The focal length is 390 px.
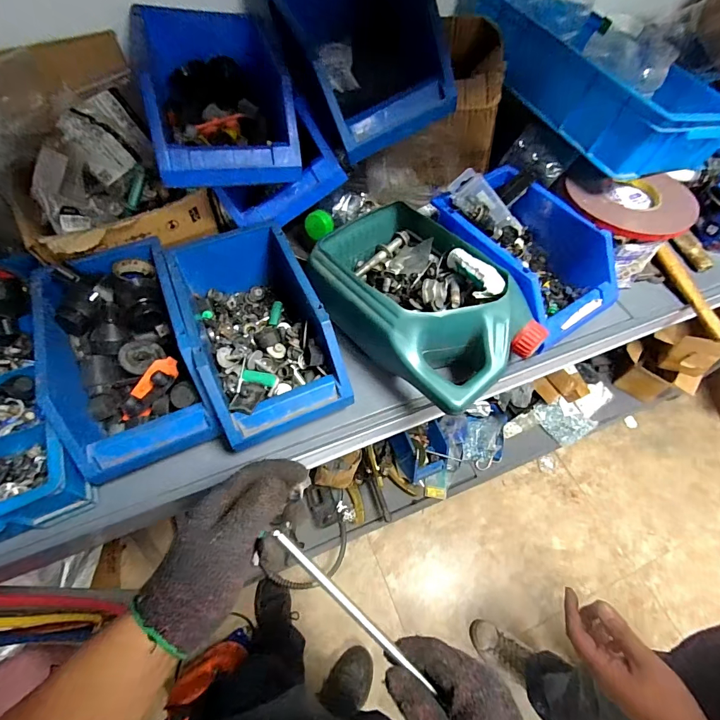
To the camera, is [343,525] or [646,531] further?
[646,531]

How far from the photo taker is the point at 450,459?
132.8cm

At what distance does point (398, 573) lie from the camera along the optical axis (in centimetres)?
126.4

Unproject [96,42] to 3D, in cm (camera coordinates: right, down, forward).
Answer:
(-34.1, -41.3, 50.4)

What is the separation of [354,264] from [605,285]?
353 millimetres

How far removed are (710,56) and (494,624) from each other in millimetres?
1452

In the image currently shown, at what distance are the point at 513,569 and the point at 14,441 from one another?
1.371 metres

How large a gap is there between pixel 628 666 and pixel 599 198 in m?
0.568

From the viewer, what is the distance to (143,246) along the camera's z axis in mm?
493

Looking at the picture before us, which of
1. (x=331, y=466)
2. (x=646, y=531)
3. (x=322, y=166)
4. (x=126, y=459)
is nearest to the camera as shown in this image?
(x=126, y=459)

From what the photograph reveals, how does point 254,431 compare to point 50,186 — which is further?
point 50,186

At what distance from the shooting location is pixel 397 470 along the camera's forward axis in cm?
130.2

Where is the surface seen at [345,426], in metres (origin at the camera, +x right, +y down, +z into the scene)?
(-0.019, 0.086, 0.502)

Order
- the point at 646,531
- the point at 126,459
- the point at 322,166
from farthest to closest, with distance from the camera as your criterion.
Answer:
1. the point at 646,531
2. the point at 322,166
3. the point at 126,459

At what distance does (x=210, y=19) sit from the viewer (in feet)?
1.705

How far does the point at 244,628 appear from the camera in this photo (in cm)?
117.6

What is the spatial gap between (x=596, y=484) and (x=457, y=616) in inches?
27.54

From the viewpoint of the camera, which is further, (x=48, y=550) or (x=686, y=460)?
(x=686, y=460)

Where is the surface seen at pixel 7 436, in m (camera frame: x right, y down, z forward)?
(-0.379, 0.083, 0.418)

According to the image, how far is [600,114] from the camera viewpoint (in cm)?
50.2

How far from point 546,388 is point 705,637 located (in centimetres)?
88.3

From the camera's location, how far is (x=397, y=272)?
54.2 centimetres

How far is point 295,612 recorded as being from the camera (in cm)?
117.2
